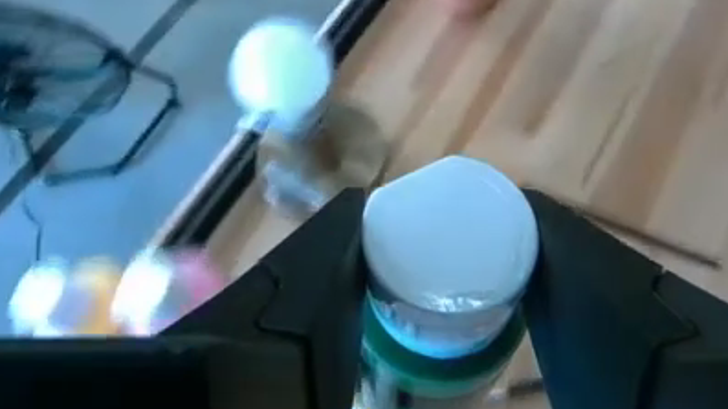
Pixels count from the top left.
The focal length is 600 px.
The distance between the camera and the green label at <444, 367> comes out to 4 inches.
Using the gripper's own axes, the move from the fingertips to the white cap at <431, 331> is 0 inches left, 0 inches down and 1 inch back.
